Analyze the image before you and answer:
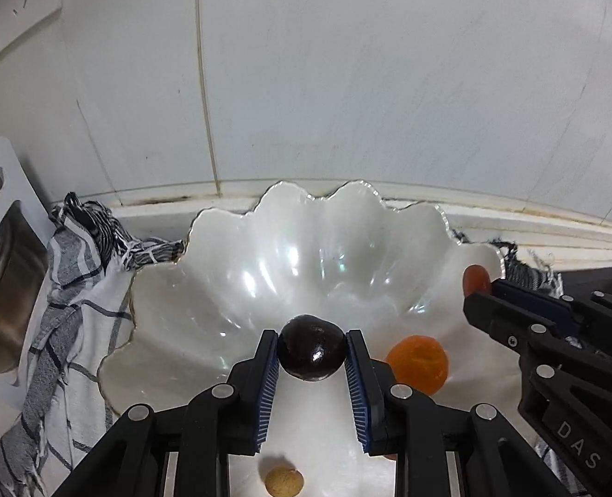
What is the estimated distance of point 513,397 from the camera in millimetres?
140

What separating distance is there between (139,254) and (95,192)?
8.5 cm

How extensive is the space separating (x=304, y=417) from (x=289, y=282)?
0.326 ft

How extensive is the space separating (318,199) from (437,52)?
0.15 metres

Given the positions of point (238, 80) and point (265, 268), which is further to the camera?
point (265, 268)

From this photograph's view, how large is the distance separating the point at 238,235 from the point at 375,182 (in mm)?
127

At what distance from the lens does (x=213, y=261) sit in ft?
0.61

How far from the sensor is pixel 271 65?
0.16m

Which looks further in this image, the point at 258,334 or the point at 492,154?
the point at 492,154

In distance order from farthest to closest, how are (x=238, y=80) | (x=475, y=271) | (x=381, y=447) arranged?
(x=238, y=80), (x=475, y=271), (x=381, y=447)

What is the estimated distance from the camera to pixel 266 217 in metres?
0.21

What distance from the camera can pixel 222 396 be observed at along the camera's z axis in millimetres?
73

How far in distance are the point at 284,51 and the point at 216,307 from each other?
177mm

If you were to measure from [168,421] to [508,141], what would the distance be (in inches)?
12.06

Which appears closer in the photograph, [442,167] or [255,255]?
[255,255]

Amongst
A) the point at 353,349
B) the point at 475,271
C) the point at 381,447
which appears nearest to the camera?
the point at 381,447

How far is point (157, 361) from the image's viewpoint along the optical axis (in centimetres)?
14.3

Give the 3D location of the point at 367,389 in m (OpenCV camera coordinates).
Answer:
(0.019, 0.043, 0.078)

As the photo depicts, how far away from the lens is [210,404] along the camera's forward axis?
0.224 feet

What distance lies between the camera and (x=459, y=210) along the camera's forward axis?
0.26m

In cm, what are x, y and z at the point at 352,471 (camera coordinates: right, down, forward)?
(3.0, 14.2, 14.0)

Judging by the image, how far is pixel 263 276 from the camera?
0.679 feet

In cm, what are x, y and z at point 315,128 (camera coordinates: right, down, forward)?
(0.7, -9.0, 20.0)
